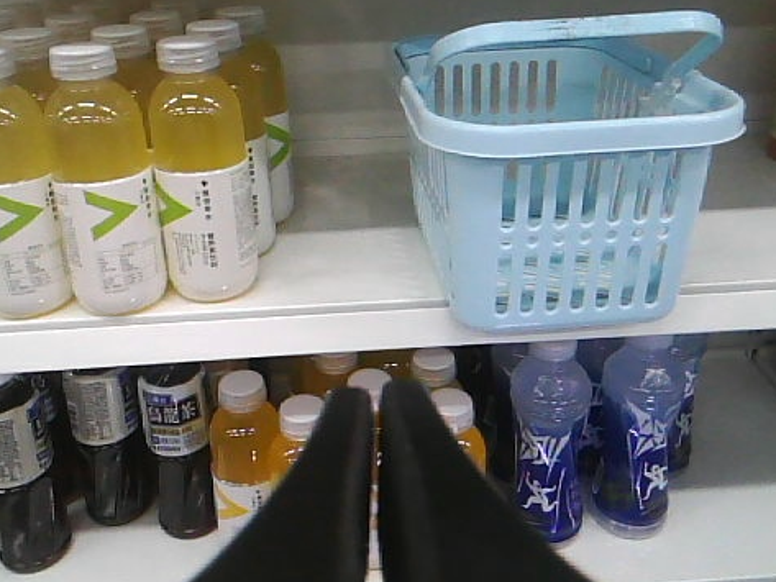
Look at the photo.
Is the basket to the gripper's left or to its right? Reply in plain English.
Answer:
I'd say right.
How far away along the pointing direction is the basket from the gripper fingertips? Roughly is fine. Reply in plain English.
Answer:
0.34m ahead.
